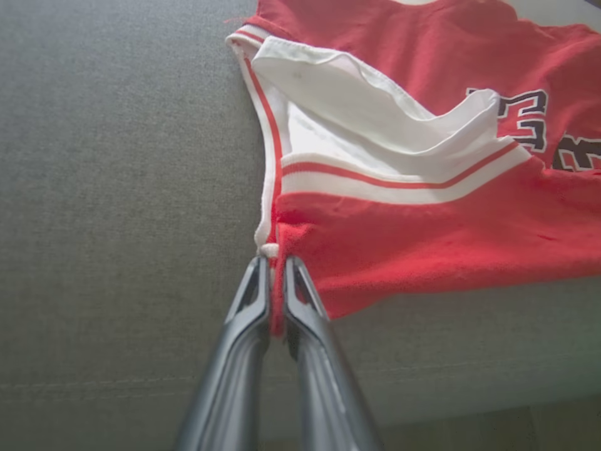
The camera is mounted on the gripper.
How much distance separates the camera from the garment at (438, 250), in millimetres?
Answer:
151 mm
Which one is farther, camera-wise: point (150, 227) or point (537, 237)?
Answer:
point (537, 237)
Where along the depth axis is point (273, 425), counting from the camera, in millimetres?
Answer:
151 mm
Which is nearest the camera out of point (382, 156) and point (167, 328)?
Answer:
point (167, 328)
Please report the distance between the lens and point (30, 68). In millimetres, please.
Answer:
139 mm
